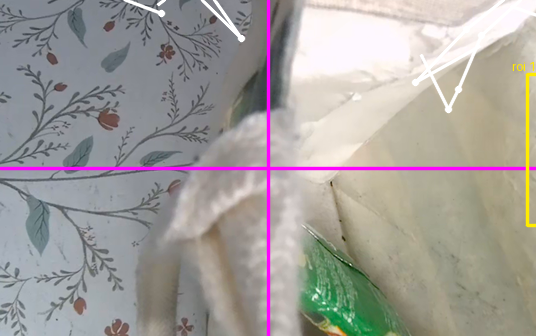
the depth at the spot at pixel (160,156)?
0.317 m or so.
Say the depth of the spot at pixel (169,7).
0.359 m or so.
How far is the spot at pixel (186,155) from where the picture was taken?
About 0.322 m.
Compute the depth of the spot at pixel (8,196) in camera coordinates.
Approximately 0.282 m.
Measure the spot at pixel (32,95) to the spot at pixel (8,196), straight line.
The distance is about 0.075 m.
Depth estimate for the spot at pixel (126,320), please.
It's roughly 0.273 m from the lens.
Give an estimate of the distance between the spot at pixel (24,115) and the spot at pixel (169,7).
I get 0.145 m.
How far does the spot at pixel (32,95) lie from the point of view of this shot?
About 0.308 m from the camera.
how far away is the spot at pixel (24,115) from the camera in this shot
Roughly 0.302 m from the viewpoint.
